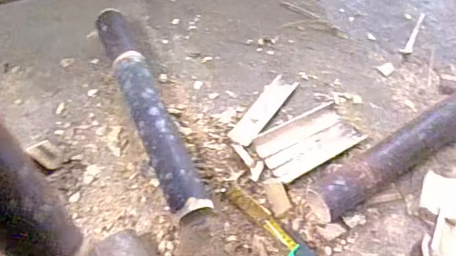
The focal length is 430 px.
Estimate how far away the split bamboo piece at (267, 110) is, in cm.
85.0
